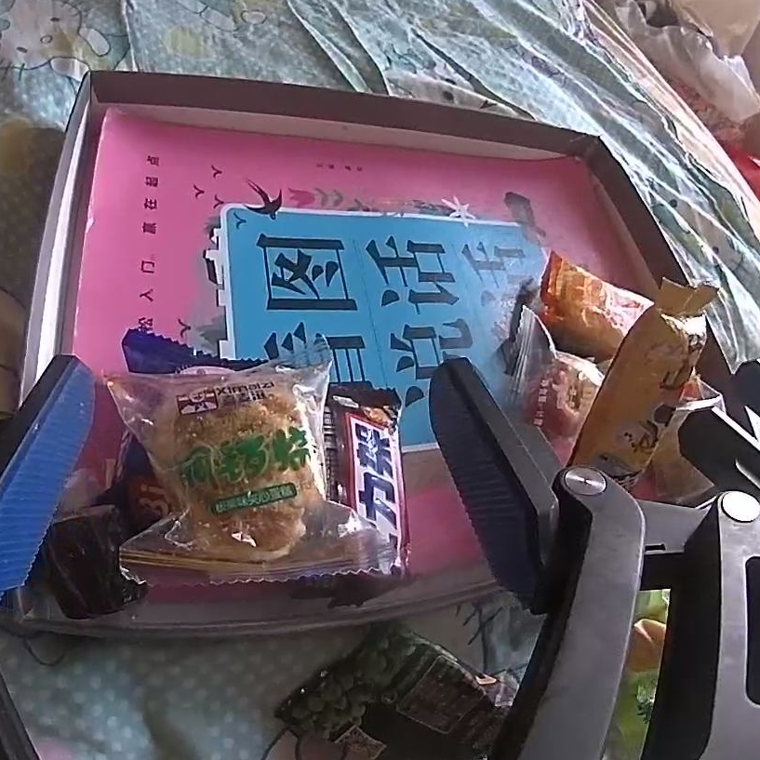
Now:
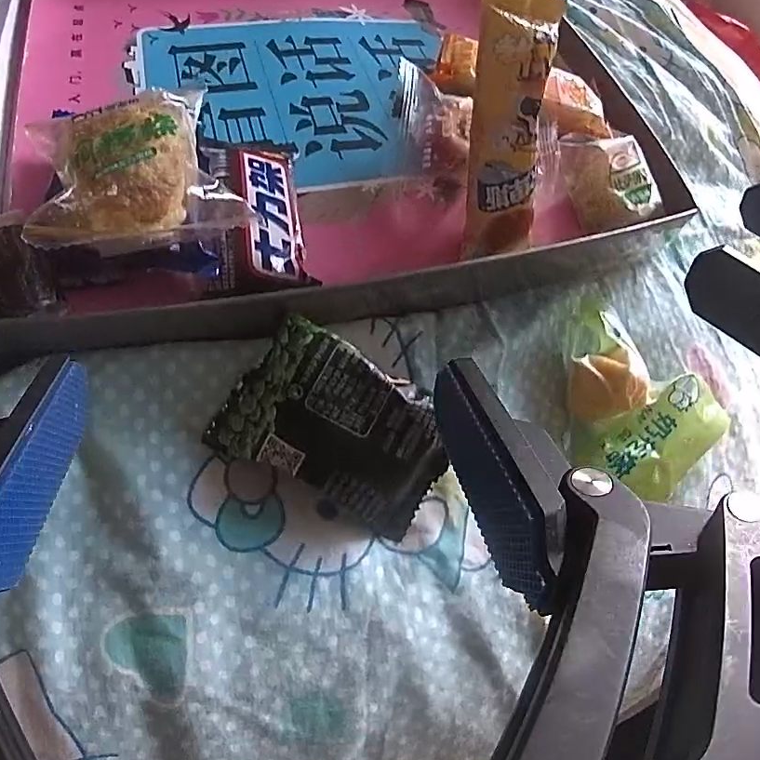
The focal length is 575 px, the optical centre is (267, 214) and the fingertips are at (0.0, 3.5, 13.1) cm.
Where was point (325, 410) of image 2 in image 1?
[415, 712]
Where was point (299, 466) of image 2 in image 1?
[377, 754]
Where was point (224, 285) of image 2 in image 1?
[324, 583]
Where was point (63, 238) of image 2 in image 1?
[168, 561]
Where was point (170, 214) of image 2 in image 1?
[292, 539]
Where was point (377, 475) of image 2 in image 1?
out of view
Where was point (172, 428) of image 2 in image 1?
[248, 707]
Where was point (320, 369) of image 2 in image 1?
[418, 679]
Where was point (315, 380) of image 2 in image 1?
[411, 688]
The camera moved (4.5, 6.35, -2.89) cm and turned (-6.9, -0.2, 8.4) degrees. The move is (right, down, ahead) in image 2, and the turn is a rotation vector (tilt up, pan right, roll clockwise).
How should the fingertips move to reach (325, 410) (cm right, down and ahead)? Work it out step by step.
In image 1: (415, 712)
Lens distortion: too large to triangulate
Depth ≈ 15.7 cm
Right of the camera ≈ 1.7 cm
Down from the camera ≈ 5.6 cm
Offset = (right, down, depth) - fingertips = (1.7, 5.6, 15.7) - (0.0, 3.5, 13.1) = (1.7, 2.1, 2.6) cm
Between the fingers? no
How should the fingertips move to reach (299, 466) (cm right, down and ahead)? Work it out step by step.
In image 1: (377, 754)
Lens distortion: too large to triangulate
Depth ≈ 15.5 cm
Right of the camera ≈ 0.9 cm
Down from the camera ≈ 7.3 cm
Offset = (right, down, depth) - fingertips = (0.9, 7.3, 15.5) - (0.0, 3.5, 13.1) = (0.9, 3.8, 2.4) cm
Between the fingers? no
